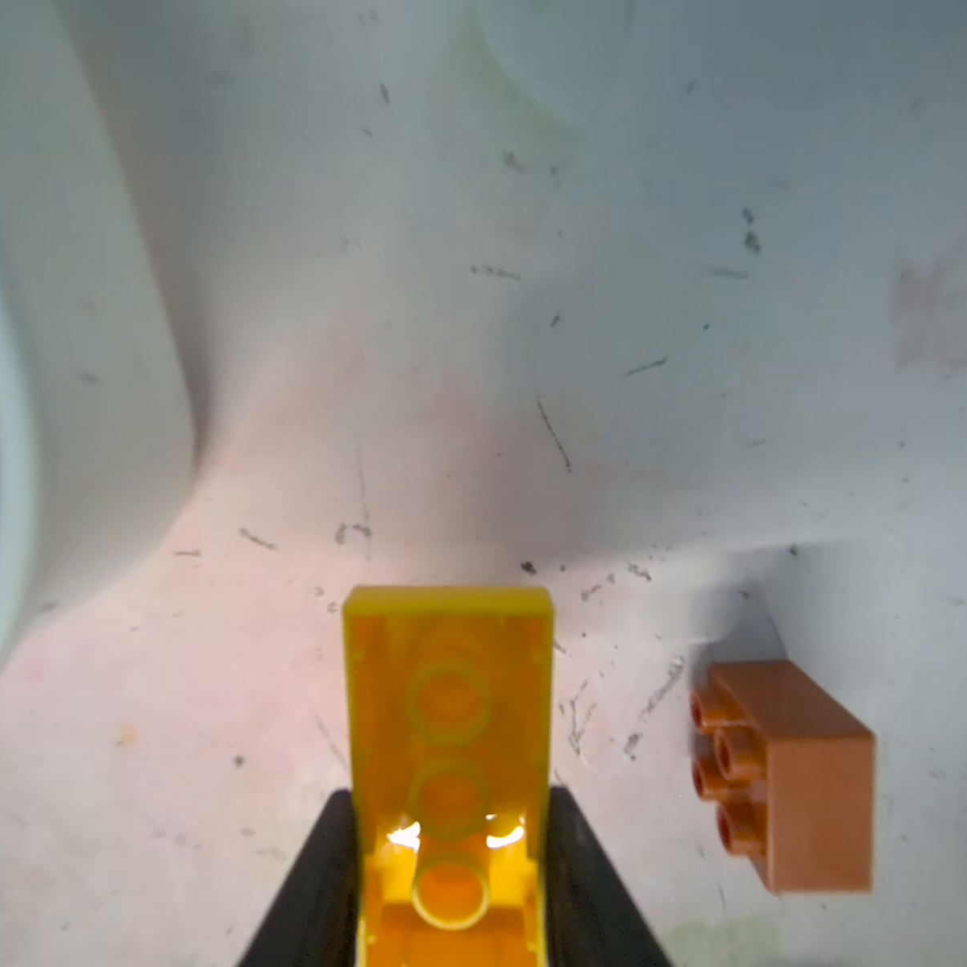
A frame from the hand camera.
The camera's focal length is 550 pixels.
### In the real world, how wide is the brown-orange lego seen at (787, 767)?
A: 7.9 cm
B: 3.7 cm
B

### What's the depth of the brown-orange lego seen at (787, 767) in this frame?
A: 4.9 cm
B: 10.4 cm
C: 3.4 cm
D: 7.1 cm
B

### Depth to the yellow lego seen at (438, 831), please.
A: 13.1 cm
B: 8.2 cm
B

